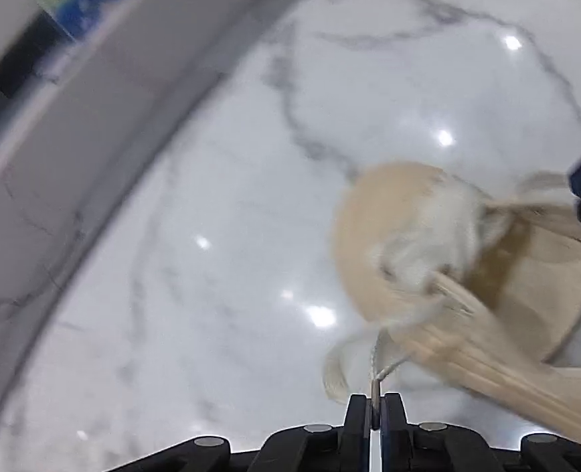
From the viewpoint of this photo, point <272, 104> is 511 mm away.
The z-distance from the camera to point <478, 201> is 224 mm.
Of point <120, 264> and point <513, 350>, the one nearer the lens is point <513, 350>.
